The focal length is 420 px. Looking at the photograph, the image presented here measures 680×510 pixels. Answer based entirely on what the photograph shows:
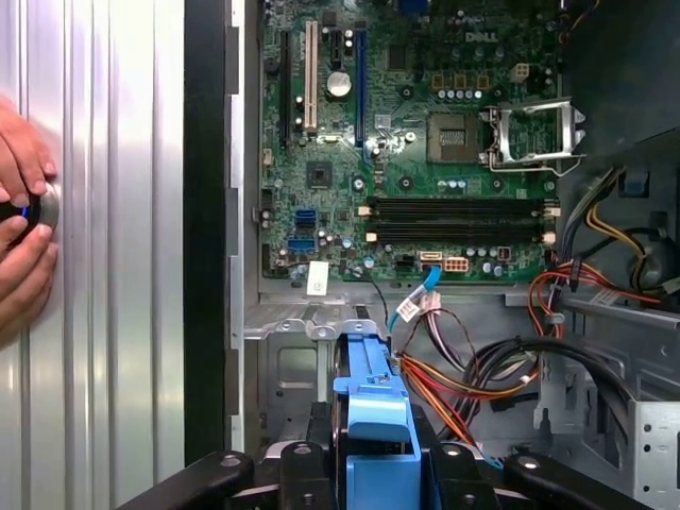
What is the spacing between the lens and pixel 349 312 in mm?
270

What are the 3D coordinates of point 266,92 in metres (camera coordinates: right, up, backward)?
(-0.061, 0.138, -0.345)

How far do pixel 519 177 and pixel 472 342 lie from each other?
0.470 ft

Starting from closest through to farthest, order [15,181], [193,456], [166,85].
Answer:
[193,456], [15,181], [166,85]

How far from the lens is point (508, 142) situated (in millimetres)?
335

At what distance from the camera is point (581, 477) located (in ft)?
0.32

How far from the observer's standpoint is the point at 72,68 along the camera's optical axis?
1.195ft

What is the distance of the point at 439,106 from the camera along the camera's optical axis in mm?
343

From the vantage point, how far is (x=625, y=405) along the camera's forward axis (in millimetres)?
246

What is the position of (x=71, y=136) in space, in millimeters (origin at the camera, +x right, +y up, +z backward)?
(-236, 109, -366)

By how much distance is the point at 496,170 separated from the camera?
339mm

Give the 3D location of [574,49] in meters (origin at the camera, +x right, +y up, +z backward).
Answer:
(0.187, 0.169, -0.332)

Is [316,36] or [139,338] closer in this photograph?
[316,36]

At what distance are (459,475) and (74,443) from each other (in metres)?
0.40

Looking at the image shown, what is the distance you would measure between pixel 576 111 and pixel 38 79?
1.473 ft

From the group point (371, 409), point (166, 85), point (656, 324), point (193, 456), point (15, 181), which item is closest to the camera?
point (371, 409)

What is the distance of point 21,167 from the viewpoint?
333mm

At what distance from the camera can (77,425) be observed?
370mm

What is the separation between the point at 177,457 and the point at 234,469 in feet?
1.06

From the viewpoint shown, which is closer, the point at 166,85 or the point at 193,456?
the point at 193,456

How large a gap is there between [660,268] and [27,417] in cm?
56.6

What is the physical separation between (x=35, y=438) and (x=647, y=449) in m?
0.46
